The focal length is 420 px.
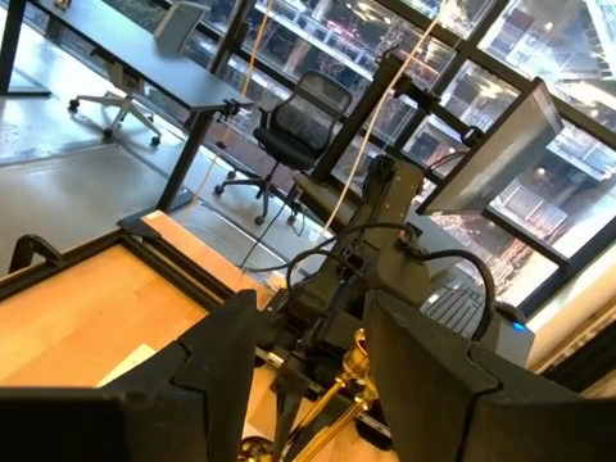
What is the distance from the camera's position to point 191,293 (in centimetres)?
76.7

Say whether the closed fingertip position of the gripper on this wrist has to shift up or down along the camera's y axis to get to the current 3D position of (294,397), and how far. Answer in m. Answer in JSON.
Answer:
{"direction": "down", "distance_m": 0.143}

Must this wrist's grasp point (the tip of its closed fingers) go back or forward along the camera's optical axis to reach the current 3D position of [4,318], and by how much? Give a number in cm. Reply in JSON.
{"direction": "forward", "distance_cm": 41.5}

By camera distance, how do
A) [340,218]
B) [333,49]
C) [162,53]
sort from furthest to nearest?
[333,49]
[162,53]
[340,218]

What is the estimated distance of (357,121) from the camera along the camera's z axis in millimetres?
1158

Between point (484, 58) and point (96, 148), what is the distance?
276.2 cm

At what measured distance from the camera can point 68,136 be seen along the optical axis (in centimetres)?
261.2

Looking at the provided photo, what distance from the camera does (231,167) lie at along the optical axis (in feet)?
11.166

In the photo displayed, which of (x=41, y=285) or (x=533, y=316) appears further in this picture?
(x=533, y=316)

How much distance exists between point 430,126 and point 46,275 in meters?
3.116

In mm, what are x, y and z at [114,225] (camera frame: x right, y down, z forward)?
(-1047, -31, 2156)

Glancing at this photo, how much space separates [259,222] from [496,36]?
2.110 meters

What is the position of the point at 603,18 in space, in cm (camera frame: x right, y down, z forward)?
(188.7, -136.5, 284.4)

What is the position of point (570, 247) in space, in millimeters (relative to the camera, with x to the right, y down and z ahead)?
(2001, 124, 3358)

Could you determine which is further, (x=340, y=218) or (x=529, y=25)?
(x=529, y=25)

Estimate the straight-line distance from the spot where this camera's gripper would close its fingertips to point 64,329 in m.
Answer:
0.588

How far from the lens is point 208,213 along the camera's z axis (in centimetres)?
275.9

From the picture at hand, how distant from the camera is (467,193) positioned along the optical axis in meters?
1.147

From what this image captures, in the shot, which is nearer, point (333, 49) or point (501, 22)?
point (501, 22)

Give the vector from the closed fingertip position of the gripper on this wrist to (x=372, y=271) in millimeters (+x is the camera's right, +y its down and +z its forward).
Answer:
(68, 24, 346)

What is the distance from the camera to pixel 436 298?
116.0 cm

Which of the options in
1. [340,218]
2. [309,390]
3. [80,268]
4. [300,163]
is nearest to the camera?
[309,390]

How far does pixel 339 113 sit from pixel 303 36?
71.8 cm

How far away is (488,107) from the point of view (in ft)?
10.535

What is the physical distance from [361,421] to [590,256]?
323.7 centimetres

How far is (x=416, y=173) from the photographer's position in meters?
0.663

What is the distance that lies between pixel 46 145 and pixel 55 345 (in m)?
2.349
